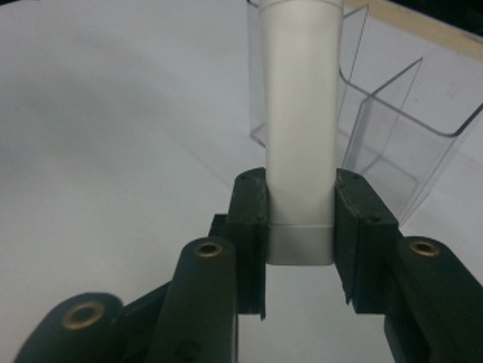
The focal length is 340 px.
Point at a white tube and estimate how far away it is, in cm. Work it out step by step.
Position in the image: (301, 16)
Opposite edges: (267, 128), (335, 128)
Apparent size = 335 - 267 = 68 px
True size ≈ 1.6 cm
Depth = focal length · true size / apparent size = 340 · 1.6 / 68 = 8.0 cm
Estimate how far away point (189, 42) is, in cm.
34.7
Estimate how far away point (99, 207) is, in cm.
21.3
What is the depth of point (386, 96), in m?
0.18
